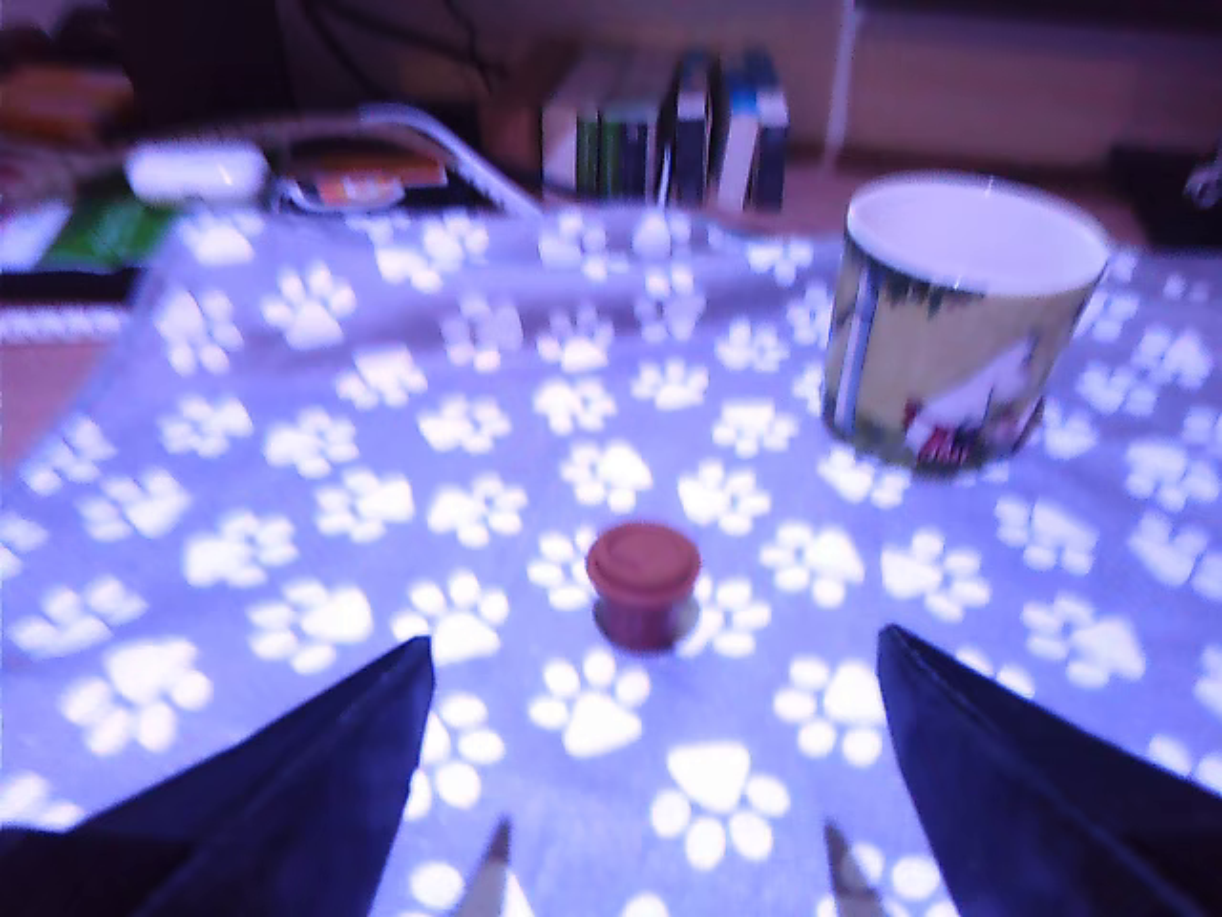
Operator: Before I go further, how long is the white-rimmed ceramic cartoon mug?
Options: 175 millimeters | 279 millimeters | 69 millimeters | 110 millimeters
Robot: 110 millimeters
Operator: How do the small round coffee capsule and the white-rimmed ceramic cartoon mug compare, which is closer to the camera?
Options: the white-rimmed ceramic cartoon mug | the small round coffee capsule
Robot: the small round coffee capsule
